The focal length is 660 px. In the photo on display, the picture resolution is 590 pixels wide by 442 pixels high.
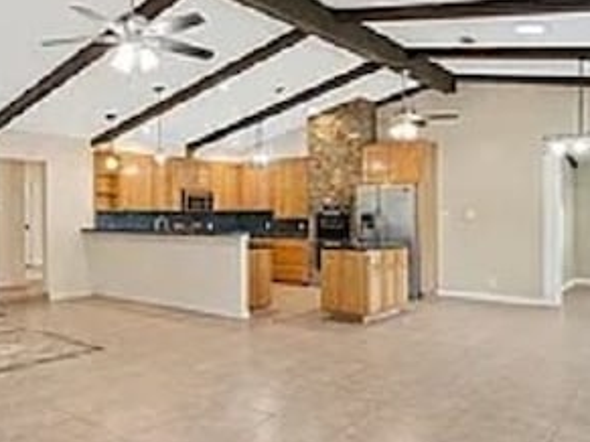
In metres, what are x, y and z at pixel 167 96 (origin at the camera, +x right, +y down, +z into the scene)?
(-1.83, -1.77, 9.16)

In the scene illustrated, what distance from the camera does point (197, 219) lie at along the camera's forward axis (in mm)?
10296

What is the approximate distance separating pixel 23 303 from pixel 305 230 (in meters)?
5.00

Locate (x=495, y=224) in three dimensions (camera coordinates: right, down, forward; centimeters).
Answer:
(292, 4, 1035)

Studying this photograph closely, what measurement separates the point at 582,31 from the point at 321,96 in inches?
179

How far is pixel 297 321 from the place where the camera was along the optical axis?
8224 millimetres

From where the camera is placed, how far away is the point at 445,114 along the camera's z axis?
10.7 m

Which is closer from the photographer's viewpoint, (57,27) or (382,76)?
(57,27)

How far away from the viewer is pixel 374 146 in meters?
10.8

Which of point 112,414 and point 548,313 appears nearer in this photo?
point 112,414

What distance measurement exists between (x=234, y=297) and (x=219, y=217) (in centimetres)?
200

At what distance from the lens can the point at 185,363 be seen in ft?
19.2

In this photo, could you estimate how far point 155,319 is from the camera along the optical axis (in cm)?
815

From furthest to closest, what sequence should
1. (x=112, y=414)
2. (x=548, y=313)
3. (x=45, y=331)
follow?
(x=548, y=313)
(x=45, y=331)
(x=112, y=414)

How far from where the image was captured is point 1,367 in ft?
17.9

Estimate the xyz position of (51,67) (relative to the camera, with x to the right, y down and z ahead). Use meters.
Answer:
(-2.84, -1.78, 7.34)

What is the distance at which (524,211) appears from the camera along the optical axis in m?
10.1

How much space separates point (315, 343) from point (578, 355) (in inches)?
96.7

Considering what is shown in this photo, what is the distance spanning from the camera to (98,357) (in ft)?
19.6

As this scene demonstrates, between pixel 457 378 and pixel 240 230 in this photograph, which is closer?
pixel 457 378

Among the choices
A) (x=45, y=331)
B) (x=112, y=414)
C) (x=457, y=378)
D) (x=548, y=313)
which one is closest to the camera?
(x=112, y=414)

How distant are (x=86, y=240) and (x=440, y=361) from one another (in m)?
6.23

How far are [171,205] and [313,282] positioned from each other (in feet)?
9.69
